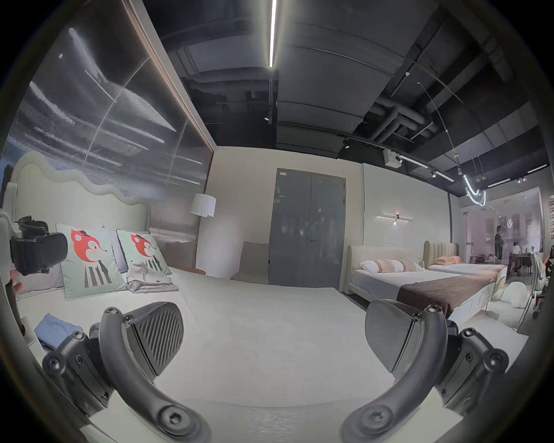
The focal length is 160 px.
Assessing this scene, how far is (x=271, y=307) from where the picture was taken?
0.864 metres

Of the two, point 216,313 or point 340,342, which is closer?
point 340,342

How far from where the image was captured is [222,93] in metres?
2.642

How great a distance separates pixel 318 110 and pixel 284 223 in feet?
6.564

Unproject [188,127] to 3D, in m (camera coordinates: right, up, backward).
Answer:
(-1.357, 1.456, -2.002)

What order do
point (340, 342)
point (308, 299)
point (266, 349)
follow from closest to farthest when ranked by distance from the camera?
point (266, 349) < point (340, 342) < point (308, 299)

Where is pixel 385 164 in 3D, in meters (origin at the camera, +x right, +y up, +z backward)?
(2.620, 1.407, -3.246)

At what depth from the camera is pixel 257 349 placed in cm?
45.4

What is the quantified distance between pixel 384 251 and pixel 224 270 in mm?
3111

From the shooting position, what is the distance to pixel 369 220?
120.53 inches

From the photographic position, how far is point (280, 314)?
0.779 meters

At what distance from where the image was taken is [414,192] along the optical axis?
125.47 inches

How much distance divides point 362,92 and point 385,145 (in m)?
1.391

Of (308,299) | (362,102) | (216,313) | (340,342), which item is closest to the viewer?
(340,342)

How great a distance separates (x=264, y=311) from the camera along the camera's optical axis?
0.795 m

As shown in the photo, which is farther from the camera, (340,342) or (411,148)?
(411,148)

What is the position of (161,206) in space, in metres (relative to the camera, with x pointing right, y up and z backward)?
(-1.452, 0.200, -1.736)

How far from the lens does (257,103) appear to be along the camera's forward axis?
2978 mm

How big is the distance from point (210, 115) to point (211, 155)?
1.287 m

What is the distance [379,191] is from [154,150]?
4065mm

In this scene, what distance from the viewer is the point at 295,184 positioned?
311.7 centimetres

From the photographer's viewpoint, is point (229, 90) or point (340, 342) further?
point (229, 90)

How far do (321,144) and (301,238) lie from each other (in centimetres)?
184.0
